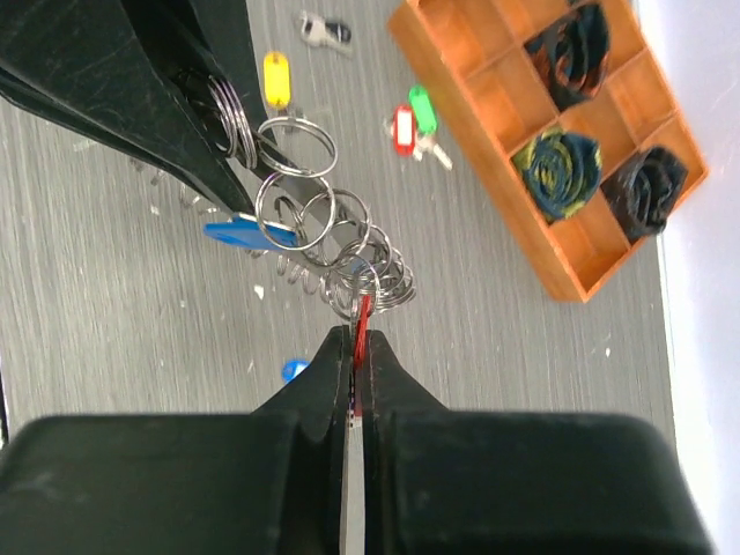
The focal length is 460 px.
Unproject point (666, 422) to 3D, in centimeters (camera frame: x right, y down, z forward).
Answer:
(39.5, 18.2, 58.6)

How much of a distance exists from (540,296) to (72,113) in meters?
0.482

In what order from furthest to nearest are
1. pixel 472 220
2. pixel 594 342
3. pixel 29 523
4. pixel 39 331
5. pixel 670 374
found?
pixel 670 374
pixel 594 342
pixel 472 220
pixel 39 331
pixel 29 523

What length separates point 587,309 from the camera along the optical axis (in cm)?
54.0

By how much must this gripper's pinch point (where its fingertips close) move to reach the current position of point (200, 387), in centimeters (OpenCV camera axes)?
(-13.4, 7.0, 22.8)

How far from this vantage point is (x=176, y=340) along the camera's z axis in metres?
0.372

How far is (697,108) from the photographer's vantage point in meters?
0.558

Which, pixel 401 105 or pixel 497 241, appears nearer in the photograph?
pixel 401 105

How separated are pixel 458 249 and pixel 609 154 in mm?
222

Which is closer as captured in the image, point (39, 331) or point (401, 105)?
point (39, 331)

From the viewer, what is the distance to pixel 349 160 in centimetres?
43.2

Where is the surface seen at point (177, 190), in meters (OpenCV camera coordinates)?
(-0.154, -0.077, 0.375)

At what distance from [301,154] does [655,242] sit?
47.5cm

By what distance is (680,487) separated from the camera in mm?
32

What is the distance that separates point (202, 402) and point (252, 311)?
86 millimetres

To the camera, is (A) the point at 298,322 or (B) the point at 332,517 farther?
(A) the point at 298,322

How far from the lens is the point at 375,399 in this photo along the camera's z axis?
8.6 cm

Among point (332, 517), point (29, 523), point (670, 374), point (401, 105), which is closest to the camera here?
point (29, 523)

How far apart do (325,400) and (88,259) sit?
0.337 meters

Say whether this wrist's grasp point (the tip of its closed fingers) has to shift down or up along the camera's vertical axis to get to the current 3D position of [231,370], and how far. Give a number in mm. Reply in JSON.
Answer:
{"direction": "down", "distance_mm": 57}

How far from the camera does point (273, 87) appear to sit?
40.3cm

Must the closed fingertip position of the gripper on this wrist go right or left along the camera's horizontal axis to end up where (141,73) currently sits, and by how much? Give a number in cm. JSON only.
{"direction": "left", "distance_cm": 4.3}

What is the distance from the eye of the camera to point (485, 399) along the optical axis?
48.2cm

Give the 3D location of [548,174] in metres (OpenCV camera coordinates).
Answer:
(0.192, -0.113, 0.470)

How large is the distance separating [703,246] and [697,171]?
0.310ft

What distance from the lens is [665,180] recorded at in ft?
1.634

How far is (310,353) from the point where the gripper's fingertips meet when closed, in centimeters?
27.2
